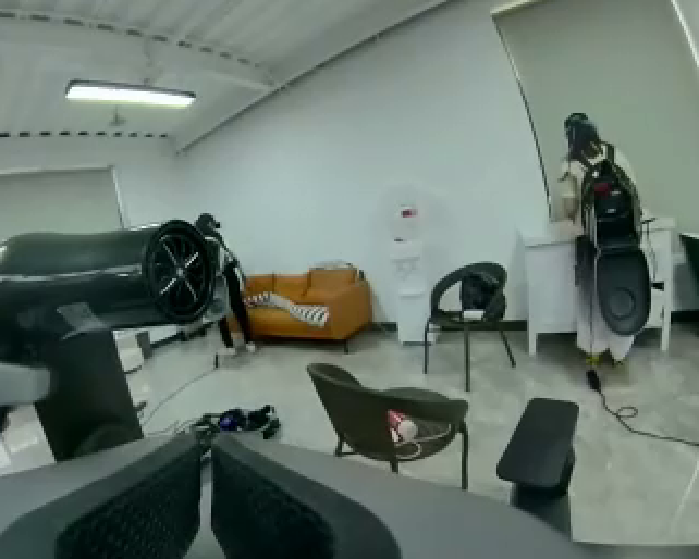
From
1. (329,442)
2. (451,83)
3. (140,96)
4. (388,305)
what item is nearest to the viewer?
(329,442)

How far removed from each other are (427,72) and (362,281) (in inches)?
76.93

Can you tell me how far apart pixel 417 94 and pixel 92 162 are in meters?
3.647

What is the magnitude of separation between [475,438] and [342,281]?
6.384 ft

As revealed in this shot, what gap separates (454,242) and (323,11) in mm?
2205

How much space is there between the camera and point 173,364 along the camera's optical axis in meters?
3.009

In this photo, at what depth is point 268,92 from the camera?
320.8 centimetres

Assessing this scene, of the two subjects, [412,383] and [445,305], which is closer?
[412,383]

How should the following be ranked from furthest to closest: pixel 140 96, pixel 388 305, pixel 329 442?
pixel 388 305, pixel 140 96, pixel 329 442

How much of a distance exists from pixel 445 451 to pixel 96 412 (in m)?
1.592

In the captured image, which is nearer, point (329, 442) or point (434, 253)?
point (329, 442)

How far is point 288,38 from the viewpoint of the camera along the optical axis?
8.583ft

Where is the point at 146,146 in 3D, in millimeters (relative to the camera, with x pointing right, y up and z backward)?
(-2589, 1852, -3635)

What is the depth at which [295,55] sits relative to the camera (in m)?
2.909

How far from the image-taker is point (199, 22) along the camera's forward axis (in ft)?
6.330

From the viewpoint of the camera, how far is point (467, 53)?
2.564 metres

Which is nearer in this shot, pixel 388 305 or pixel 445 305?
pixel 445 305

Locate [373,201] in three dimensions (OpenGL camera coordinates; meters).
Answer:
(0.240, 0.721, -3.160)

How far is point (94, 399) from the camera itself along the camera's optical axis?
998mm

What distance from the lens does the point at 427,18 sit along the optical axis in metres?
2.571

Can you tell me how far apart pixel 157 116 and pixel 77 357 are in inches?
136.27

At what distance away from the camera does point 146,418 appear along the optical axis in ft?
6.389

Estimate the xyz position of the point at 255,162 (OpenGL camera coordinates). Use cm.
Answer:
(-100.4, 136.5, -356.5)
